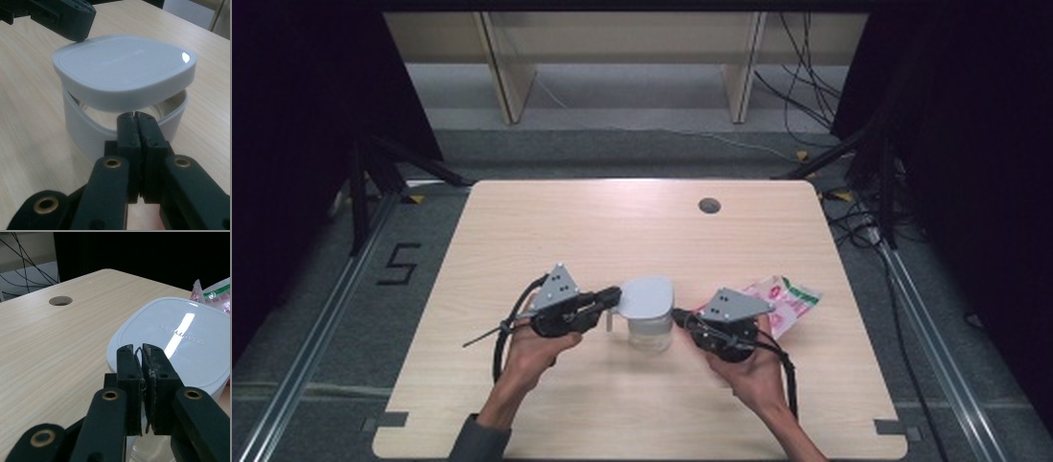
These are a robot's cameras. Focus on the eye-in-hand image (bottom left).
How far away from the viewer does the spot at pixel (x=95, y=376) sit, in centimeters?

approximately 27.3 centimeters

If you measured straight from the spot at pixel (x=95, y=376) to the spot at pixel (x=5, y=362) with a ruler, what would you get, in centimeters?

approximately 12.6 centimeters

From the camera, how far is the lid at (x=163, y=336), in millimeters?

approximately 143 millimeters

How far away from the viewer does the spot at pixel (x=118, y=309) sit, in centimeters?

approximately 42.5 centimeters

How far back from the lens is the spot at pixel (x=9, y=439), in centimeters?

approximately 20.1 centimeters

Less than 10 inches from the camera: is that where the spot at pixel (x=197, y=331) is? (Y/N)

Y

